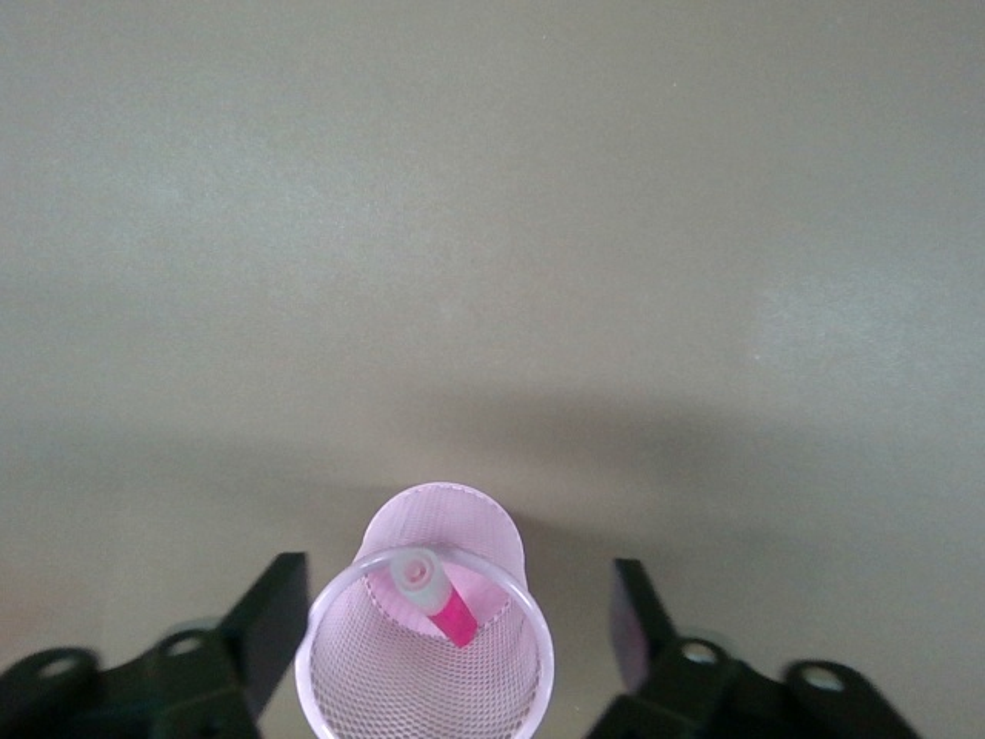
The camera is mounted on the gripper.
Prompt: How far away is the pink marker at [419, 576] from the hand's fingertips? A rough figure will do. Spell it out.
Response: forty-five millimetres

